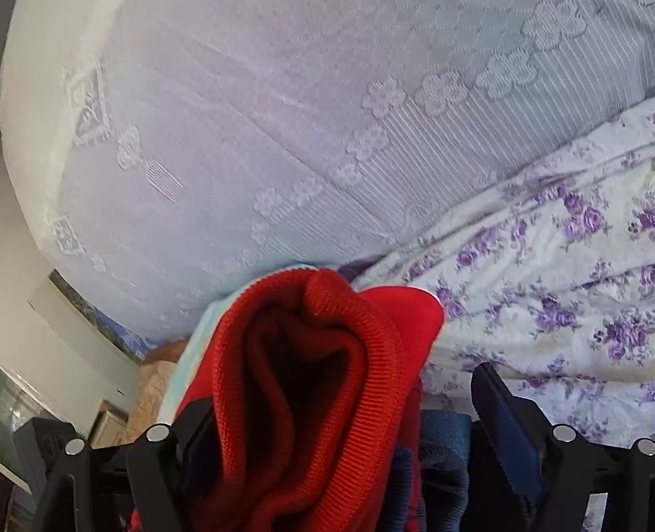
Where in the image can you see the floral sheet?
[651, 291]

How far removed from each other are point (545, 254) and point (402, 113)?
18.7 cm

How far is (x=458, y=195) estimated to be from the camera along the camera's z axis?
318mm

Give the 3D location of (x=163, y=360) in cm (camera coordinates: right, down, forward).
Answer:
(-48.2, 26.6, 82.8)

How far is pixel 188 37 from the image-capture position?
295mm

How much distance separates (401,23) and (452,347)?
31.7cm

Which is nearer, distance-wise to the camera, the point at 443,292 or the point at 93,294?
the point at 443,292

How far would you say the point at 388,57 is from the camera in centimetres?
24.7

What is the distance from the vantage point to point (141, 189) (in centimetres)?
50.2

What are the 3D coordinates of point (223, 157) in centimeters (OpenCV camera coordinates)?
(-14.4, -14.7, 41.1)

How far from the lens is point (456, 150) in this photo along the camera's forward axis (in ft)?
0.923

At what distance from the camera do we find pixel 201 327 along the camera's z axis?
68.3 centimetres

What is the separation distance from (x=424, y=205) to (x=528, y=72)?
7.59 inches

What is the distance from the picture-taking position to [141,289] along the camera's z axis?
0.774 meters

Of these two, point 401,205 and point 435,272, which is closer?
point 435,272

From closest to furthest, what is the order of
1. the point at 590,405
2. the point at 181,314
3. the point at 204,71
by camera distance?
the point at 590,405 < the point at 204,71 < the point at 181,314

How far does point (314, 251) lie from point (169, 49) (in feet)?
1.199

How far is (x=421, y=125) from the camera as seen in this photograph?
11.12 inches
